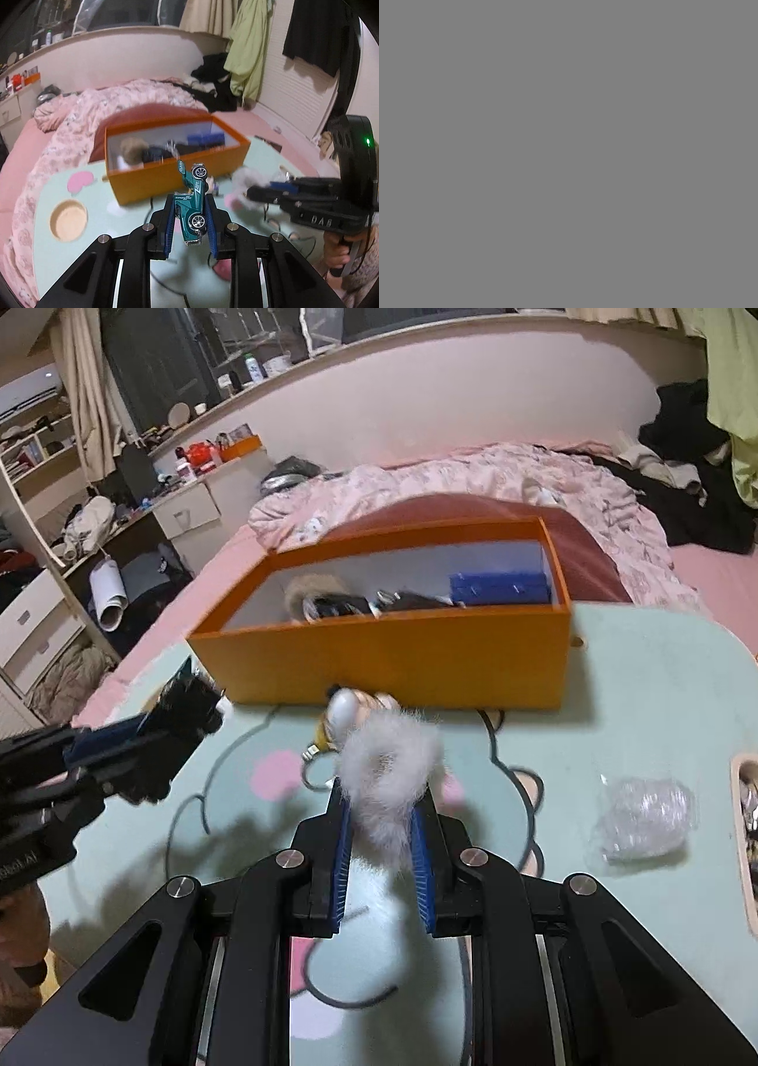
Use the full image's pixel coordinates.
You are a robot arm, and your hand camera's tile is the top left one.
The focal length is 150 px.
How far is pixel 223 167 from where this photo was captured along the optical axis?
0.253m

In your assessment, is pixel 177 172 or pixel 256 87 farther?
pixel 256 87

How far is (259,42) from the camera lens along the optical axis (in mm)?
749

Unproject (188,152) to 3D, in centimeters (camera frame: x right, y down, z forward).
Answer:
(-0.2, -0.3, 26.9)

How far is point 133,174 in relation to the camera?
6.62 inches

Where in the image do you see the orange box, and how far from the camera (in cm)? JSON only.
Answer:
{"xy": [165, 181], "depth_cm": 20.3}

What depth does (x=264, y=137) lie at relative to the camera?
0.784 metres

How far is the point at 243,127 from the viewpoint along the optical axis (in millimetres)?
840

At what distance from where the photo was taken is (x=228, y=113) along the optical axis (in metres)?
0.995

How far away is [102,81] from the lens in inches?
40.81

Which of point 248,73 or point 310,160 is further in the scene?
point 248,73

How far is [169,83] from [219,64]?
46.5cm

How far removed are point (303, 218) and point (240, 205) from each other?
134mm

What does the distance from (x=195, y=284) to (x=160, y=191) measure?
0.139 metres

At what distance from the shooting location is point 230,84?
1.063 metres

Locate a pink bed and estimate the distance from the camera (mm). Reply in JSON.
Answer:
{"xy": [93, 109], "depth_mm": 550}

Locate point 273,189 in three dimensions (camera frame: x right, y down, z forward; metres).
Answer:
(0.092, 0.039, 0.141)

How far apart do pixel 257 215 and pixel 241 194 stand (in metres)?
0.075

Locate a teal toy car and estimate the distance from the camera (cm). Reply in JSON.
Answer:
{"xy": [192, 203], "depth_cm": 9.9}
